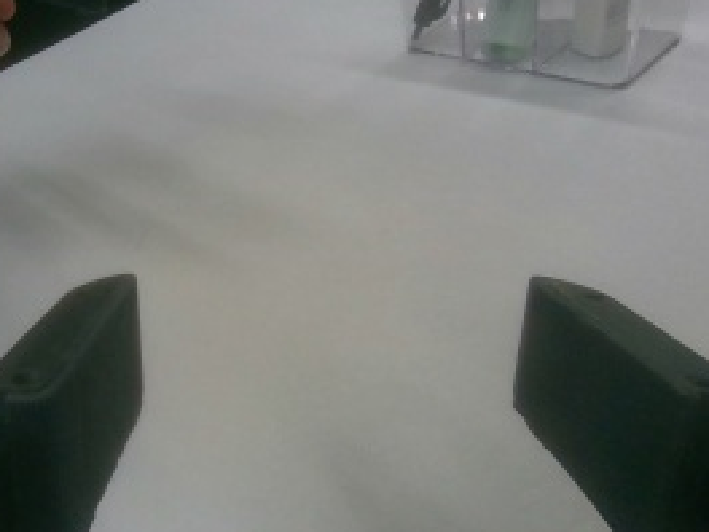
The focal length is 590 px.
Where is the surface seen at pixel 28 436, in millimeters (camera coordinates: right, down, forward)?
(-37, 20, 62)

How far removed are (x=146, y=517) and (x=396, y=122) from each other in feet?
0.69

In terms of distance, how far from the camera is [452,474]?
159 millimetres

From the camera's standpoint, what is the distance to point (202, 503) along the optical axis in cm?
16.2

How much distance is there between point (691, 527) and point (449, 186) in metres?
0.19

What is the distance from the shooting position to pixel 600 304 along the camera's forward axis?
9.0 centimetres

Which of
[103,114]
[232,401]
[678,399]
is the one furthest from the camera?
[103,114]

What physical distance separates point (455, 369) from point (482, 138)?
12.8cm

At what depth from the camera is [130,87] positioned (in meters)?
0.39

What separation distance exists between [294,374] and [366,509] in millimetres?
51

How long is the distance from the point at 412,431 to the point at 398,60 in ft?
0.79

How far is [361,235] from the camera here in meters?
0.24

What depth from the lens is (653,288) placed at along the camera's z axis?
195 mm

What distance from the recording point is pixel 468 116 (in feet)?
0.94

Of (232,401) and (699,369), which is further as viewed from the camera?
(232,401)

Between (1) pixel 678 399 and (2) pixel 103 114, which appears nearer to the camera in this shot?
(1) pixel 678 399

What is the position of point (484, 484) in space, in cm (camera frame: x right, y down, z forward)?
(3.3, 5.7, 15.6)

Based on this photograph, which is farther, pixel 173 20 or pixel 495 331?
pixel 173 20

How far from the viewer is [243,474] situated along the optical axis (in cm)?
16.7

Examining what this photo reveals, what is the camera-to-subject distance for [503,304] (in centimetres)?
19.9

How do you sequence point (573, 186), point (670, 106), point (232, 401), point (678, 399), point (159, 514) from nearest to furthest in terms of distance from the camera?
1. point (678, 399)
2. point (159, 514)
3. point (232, 401)
4. point (573, 186)
5. point (670, 106)

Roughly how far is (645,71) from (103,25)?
0.43m

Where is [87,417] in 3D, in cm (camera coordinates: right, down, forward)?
(-3.5, 2.0, 7.2)
